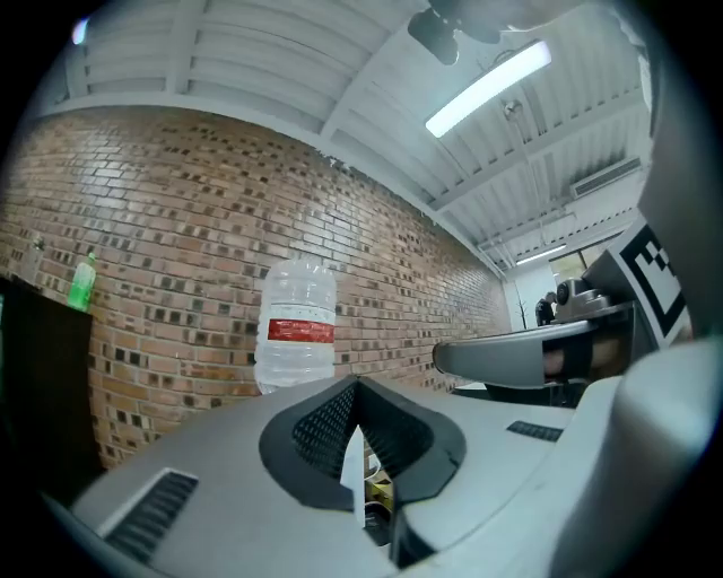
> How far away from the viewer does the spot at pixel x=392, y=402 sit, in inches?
The spot at pixel x=392, y=402 sits about 2.7 in away.
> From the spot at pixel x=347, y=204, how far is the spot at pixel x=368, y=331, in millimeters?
They're about 843 mm apart.
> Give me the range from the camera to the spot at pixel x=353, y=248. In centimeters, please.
Somewhere near 102.1 cm.
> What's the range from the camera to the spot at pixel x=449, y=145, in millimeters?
It's 1392 mm away.
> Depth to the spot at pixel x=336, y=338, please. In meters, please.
I'd say 0.799 m.
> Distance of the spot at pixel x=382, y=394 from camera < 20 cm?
Yes.
